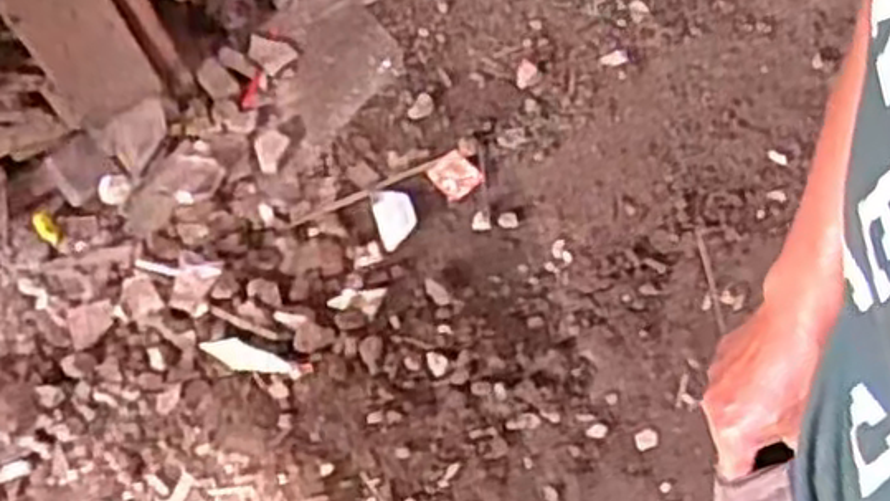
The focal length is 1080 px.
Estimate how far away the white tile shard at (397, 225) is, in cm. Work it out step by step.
Endpoints: (391, 189), (391, 253)
Physical size ≈ 10.5 cm
Size in the image = 253 − 189 = 64 px
Depth = focal length × physical size ÷ size in the image = 1080 × 10.5 ÷ 64 = 177.2 cm
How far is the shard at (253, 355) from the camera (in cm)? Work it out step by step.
Endpoints: (207, 341), (289, 376)
Physical size ≈ 13.7 cm
Size in the image = √((289 − 207)² + (376 − 341)²) = 89 px
Depth = focal length × physical size ÷ size in the image = 1080 × 13.7 ÷ 89 = 166.2 cm
